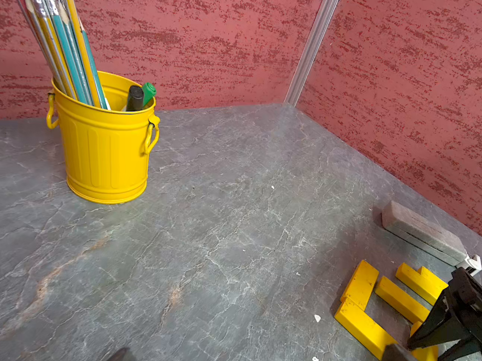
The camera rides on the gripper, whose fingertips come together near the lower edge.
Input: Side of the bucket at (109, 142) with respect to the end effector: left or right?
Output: left
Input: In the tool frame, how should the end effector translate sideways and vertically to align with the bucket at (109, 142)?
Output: 15.9 cm left; 3.3 cm up
